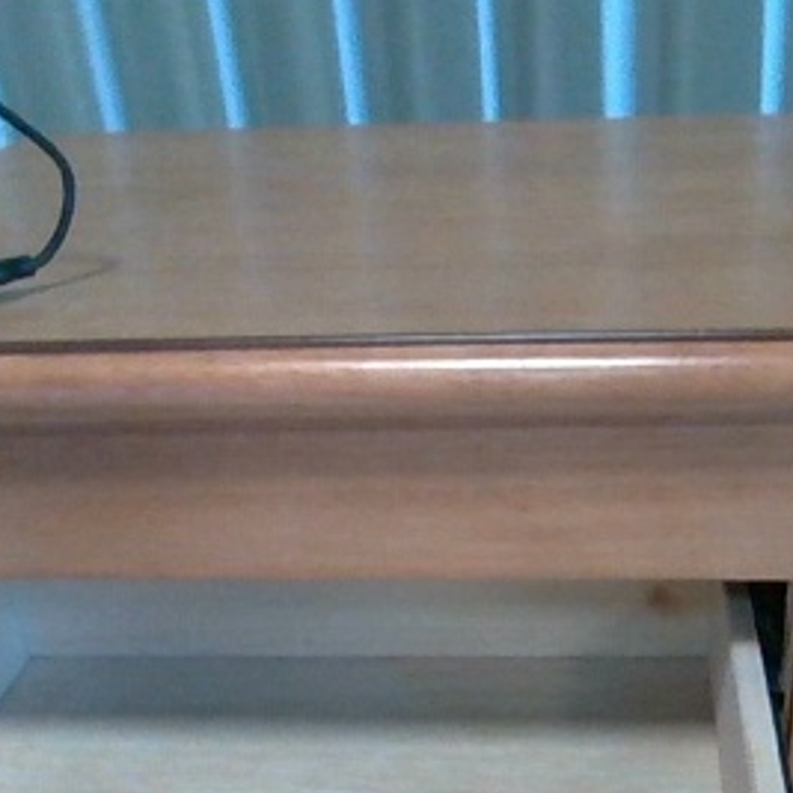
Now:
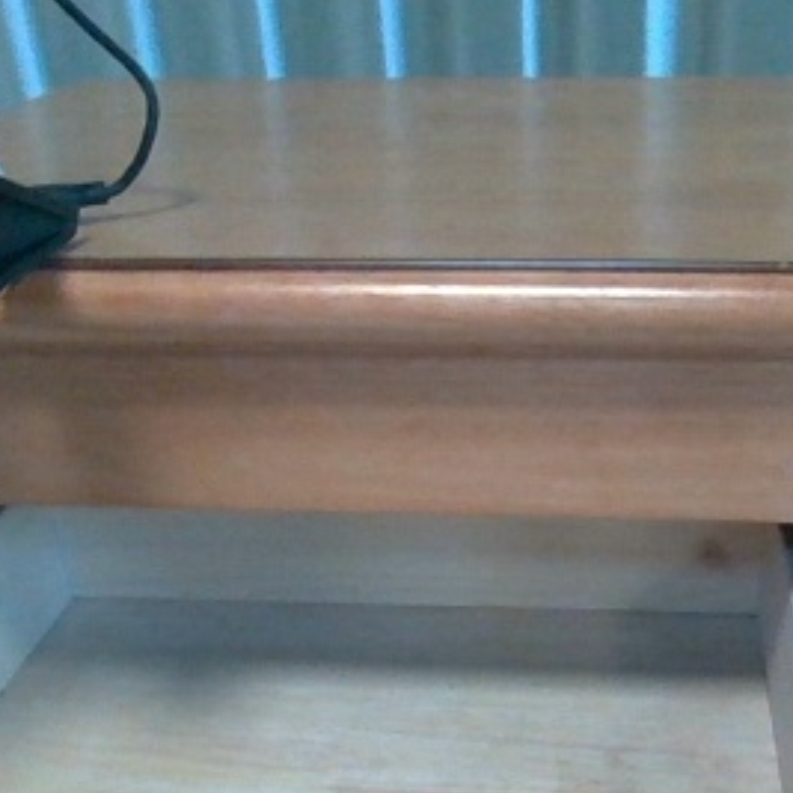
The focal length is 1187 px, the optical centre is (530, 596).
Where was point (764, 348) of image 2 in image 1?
[687, 415]
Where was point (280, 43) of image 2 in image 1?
[241, 78]
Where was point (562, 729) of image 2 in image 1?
[512, 781]
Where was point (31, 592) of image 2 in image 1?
out of view
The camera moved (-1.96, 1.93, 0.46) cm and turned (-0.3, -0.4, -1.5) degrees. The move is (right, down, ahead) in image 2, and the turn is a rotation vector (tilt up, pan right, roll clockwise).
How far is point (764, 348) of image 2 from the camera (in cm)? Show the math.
Same point in image 1: (687, 415)
Lens distortion: small
Without the rotation = (687, 415) rotated by (0.3, 0.4, 1.5) degrees = (700, 413)
Disparity in y = 413 - 348 = 65 px
Pixels from centre = 413 - 596 = -183 px
Depth = (focal length * move down - pixels from centre * move ahead) / disparity = (1187 * 1.93 - (-183) * 0.46) / 65 = (2290.91 - (-84.18)) / 65 = 2375.09 / 65 = 36.5 cm
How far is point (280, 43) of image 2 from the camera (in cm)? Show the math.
Same point in image 1: (241, 78)
Lens distortion: small
Without the rotation = (241, 78) rotated by (0.3, 0.4, 1.5) degrees = (263, 64)
Disparity in y = 64 - 43 = 21 px
Pixels from centre = 64 - 596 = -532 px
Depth = (focal length * move down - pixels from centre * move ahead) / disparity = (1187 * 1.93 - (-532) * 0.46) / 21 = (2290.91 - (-244.72)) / 21 = 2535.63 / 21 = 120.7 cm
